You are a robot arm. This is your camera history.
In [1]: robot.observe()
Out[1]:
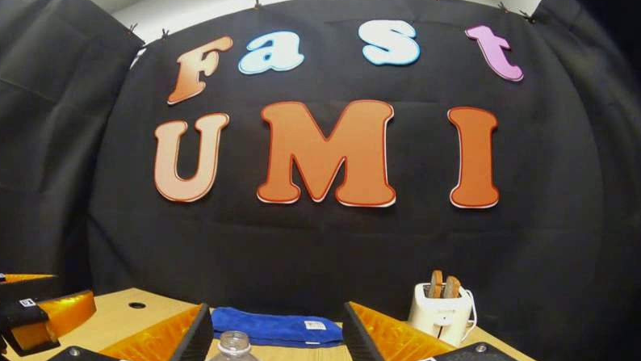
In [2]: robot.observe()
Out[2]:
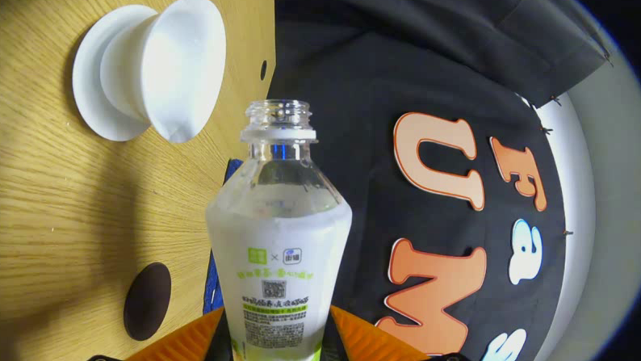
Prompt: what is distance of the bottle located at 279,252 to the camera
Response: Its depth is about 8.3 centimeters.

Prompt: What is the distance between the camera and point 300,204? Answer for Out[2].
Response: Looks like 8.9 centimeters.

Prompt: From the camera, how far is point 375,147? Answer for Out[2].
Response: Roughly 67.4 centimeters from the viewpoint.

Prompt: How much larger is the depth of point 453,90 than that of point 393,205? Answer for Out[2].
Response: Point 453,90 is farther by 19.4 centimeters.

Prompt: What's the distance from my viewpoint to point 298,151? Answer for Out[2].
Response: Its depth is about 10.0 centimeters.

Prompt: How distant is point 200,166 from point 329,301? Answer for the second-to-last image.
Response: Roughly 59.7 centimeters.

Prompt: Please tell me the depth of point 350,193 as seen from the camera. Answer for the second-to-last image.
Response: About 65.8 centimeters from the camera.

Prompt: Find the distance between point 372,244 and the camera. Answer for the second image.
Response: 58.5 centimeters, roughly.

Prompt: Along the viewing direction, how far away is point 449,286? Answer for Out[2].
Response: Estimated at 56.8 centimeters.

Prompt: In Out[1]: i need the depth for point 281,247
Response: 66.3 centimeters.

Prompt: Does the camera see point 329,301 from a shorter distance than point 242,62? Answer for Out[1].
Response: Yes.

